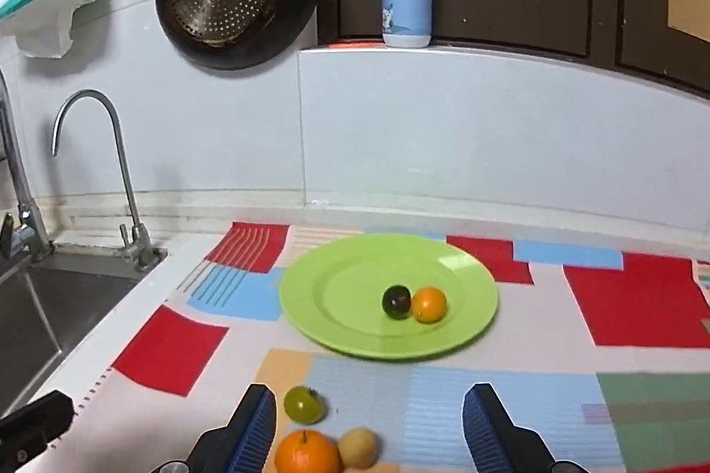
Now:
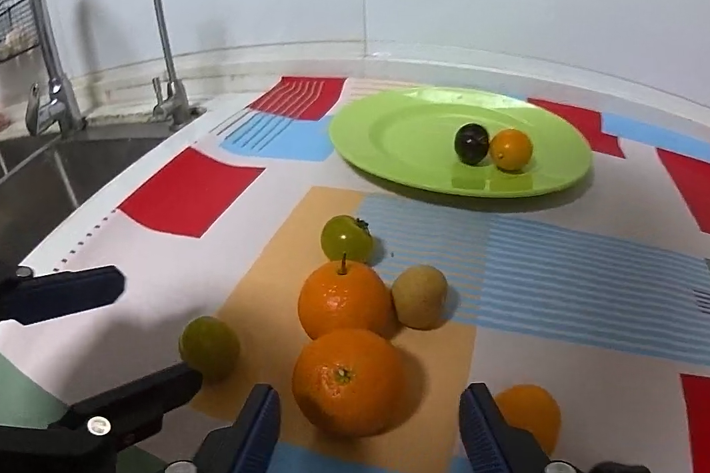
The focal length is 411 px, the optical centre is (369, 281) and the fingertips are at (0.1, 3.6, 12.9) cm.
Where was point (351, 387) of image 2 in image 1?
out of view
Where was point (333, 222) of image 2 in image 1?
[291, 392]
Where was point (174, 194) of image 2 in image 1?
[158, 354]
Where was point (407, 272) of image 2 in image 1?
[348, 433]
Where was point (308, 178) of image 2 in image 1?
[265, 339]
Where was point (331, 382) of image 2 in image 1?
out of view
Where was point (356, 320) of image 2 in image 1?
out of view
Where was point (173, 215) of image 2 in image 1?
[160, 374]
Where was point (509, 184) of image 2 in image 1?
[427, 341]
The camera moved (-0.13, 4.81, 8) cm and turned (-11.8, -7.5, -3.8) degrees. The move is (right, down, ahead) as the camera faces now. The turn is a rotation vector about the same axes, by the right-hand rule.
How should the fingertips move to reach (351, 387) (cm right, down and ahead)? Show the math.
Match in image 1: out of view, so can't triangulate
Estimated depth ≈ 13.3 cm
Right of the camera = (x - centre x) · depth / focal length = (351 - 369) · 13.3 / 411 = -0.6 cm
Down from the camera = (y - centre y) · depth / focal length = (387 - 281) · 13.3 / 411 = 3.4 cm
Offset = (right, down, depth) - fingertips = (-0.6, 3.4, 13.3) - (0.1, 3.6, 12.9) = (-0.7, -0.2, 0.4) cm
Would the fingertips close on that exact spot? yes
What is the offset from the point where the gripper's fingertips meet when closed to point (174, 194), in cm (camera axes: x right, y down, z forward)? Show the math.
Match in image 1: (158, 354)
Lens distortion: too large to triangulate
Estimated depth ≈ 28.2 cm
Right of the camera ≈ -14.8 cm
Down from the camera ≈ -6.6 cm
Offset = (right, down, depth) - fingertips = (-14.8, -6.6, 28.2) - (0.1, 3.6, 12.9) = (-14.9, -10.2, 15.3) cm
Would the fingertips close on that exact spot? no
